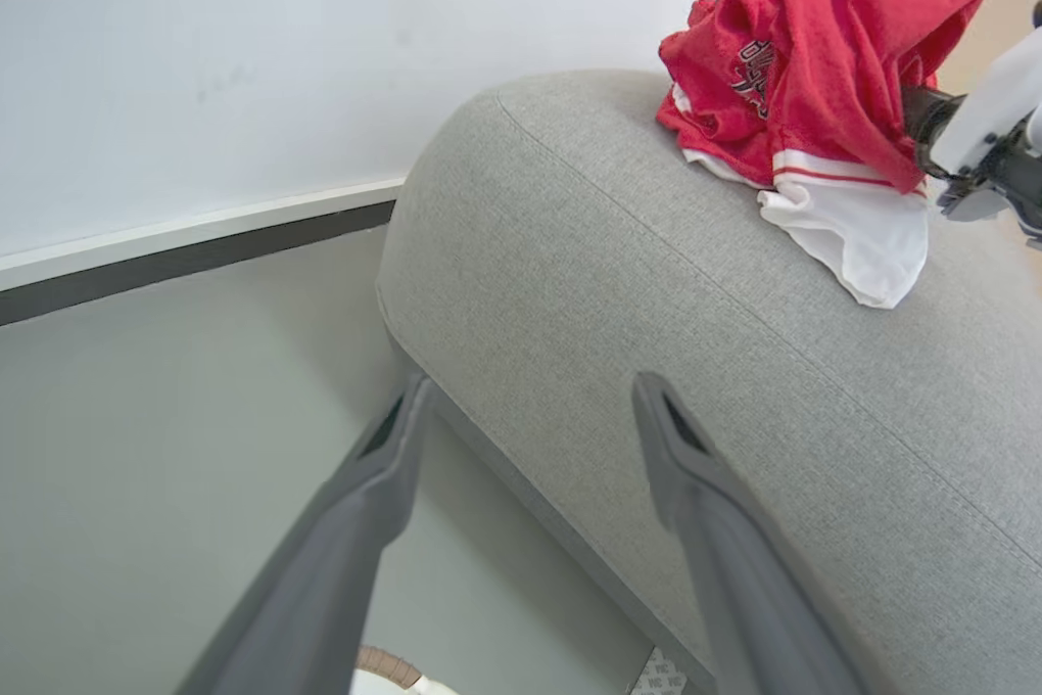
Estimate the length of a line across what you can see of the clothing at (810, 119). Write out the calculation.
Physical size ≈ 15.9 cm
Edges: (670, 88), (913, 143)
Size in the image = √((913 − 670)² + (143 − 88)²) = 249 px
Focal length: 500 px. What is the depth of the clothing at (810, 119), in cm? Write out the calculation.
Depth = focal length × physical size / size in the image = 500 × 15.9 / 249 = 31.9 cm
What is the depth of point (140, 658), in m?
0.33
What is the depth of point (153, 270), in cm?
50.6
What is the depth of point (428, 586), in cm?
43.2
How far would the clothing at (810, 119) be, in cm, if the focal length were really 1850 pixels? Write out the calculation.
Depth = focal length × physical size / size in the image = 1850 × 15.9 / 249 = 118.1 cm
